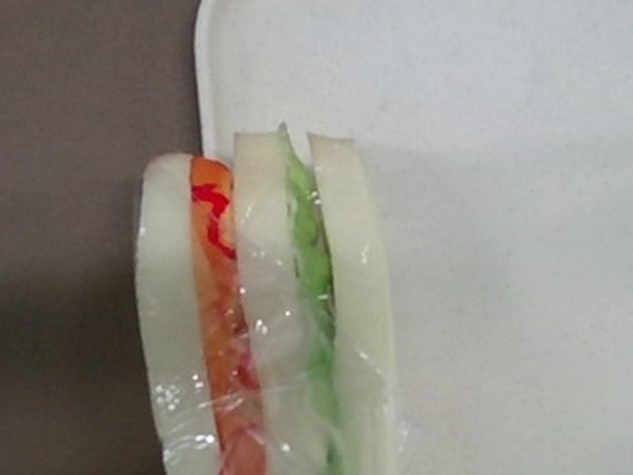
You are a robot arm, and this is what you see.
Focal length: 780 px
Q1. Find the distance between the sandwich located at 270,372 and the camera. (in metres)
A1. The sandwich located at 270,372 is at a depth of 0.13 m.

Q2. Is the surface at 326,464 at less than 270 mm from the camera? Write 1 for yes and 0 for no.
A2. 1

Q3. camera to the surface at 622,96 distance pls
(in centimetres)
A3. Along the camera's viewing axis, the surface at 622,96 is 22 cm out.

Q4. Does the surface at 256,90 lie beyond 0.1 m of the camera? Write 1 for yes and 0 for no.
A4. 1

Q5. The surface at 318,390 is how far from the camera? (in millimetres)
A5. From the viewpoint of this photo, the surface at 318,390 is 126 mm away.

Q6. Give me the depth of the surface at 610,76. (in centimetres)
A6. Relative to the camera, the surface at 610,76 sits at a depth of 22 cm.

